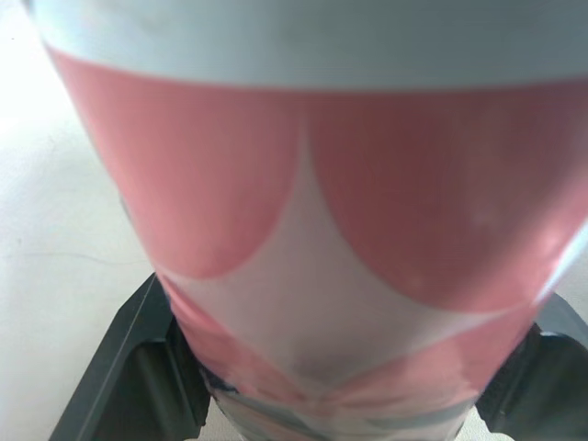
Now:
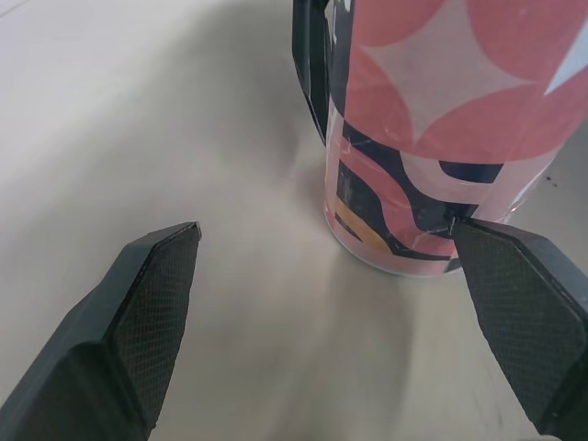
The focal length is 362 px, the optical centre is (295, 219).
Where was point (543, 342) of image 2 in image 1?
on the gripper
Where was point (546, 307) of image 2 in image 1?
on the gripper
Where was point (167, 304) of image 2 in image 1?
on the gripper
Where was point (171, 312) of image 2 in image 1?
on the gripper
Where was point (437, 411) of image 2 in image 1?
out of view
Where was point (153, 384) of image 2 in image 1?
on the gripper
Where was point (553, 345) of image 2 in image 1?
on the gripper
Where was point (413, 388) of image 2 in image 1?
out of view
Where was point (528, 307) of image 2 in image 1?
on the gripper
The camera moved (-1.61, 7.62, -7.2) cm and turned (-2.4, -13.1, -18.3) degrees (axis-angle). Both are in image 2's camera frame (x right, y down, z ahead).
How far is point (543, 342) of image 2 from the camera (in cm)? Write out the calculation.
In image 1: it moves with the camera, so can't triangulate
Estimated depth ≈ 6.4 cm
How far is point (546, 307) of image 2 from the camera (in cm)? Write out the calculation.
In image 1: it moves with the camera, so can't triangulate
Estimated depth ≈ 6.3 cm
